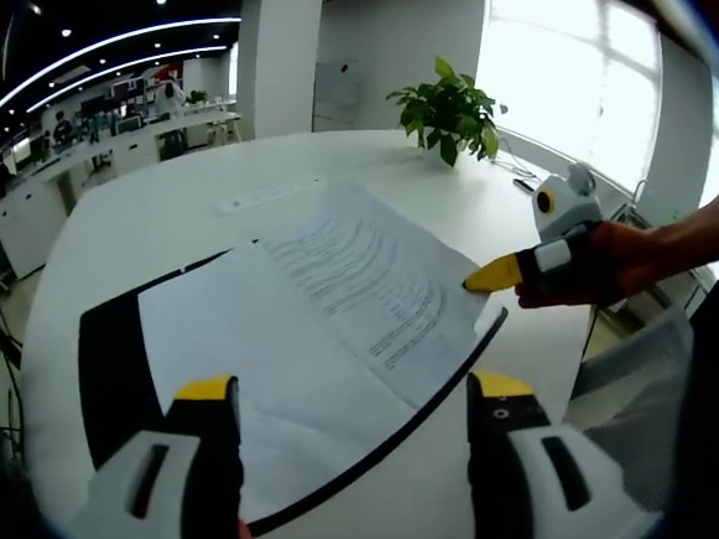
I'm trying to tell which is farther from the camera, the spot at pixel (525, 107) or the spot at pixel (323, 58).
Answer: spot at pixel (323, 58)
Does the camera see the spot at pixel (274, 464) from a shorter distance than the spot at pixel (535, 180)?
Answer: yes
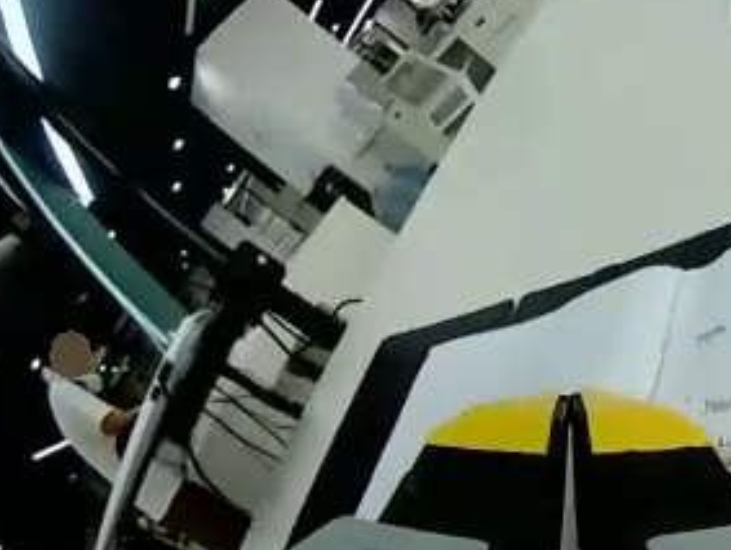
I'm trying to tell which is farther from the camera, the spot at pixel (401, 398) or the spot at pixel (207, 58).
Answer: spot at pixel (207, 58)
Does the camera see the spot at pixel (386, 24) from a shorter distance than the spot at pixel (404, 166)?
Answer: no
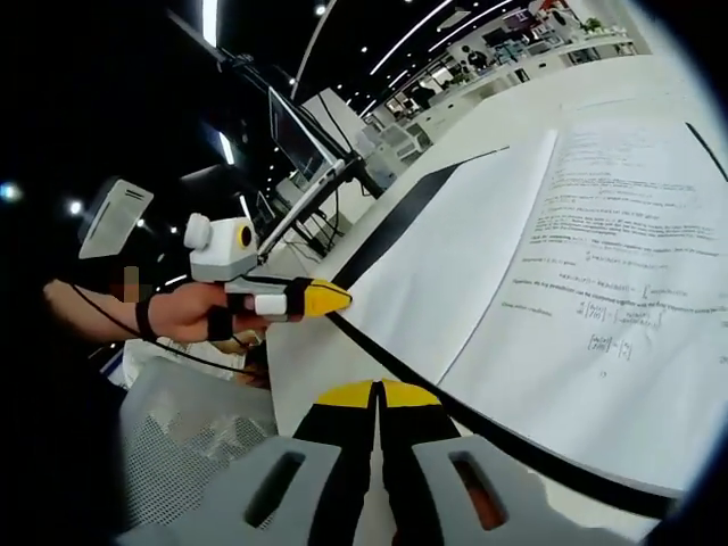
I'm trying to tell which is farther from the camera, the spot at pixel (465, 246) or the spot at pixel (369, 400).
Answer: spot at pixel (465, 246)
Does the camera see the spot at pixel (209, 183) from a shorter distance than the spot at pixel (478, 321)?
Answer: no
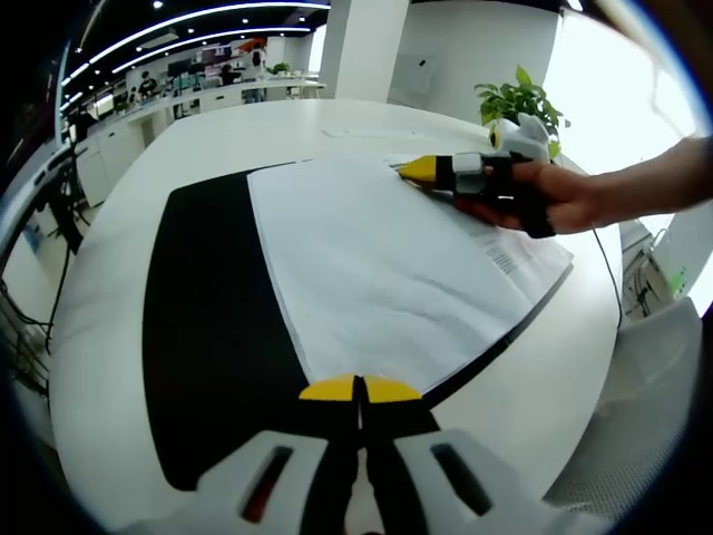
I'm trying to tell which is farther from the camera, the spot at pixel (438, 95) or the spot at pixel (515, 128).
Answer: spot at pixel (438, 95)
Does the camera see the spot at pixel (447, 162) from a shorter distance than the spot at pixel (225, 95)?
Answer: yes
